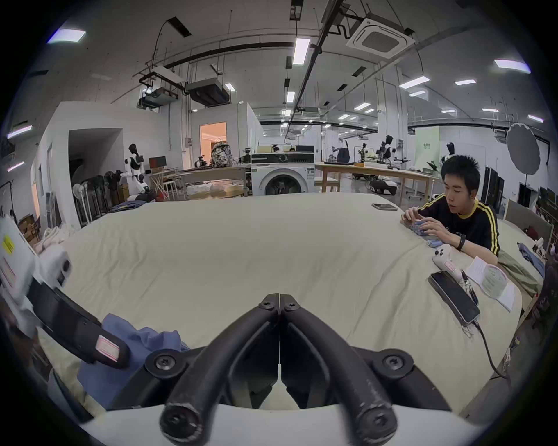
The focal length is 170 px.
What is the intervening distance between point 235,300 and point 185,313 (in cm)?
10.1

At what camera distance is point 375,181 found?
3.715 m

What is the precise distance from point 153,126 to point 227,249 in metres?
6.593

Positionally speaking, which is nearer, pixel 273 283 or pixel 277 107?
pixel 273 283

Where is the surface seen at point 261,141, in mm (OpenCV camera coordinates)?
(-910, -4271, 7901)

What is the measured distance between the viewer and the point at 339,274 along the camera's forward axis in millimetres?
336

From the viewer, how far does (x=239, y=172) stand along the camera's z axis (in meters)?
1.625

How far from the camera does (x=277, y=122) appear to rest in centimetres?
743.4

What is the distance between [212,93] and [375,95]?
689.1 centimetres

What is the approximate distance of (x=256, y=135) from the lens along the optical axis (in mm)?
7281

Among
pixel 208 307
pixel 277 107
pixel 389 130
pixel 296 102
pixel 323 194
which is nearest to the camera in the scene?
pixel 208 307

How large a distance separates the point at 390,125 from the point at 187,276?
736.4 cm

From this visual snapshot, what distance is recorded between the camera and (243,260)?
403mm

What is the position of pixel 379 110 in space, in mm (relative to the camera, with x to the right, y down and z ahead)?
(4082, -4593, 4867)

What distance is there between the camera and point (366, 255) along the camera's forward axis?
395 mm

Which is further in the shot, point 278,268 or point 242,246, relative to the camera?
point 242,246

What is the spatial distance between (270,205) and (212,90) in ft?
18.214

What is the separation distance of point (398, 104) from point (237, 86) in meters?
7.691

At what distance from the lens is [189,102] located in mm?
4727

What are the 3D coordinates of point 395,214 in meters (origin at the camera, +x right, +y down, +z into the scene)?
(0.575, -0.042, 0.682)

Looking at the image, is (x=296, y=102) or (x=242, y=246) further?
(x=296, y=102)

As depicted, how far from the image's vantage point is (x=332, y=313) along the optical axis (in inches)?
9.69

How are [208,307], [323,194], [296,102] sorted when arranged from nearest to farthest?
[208,307] < [323,194] < [296,102]
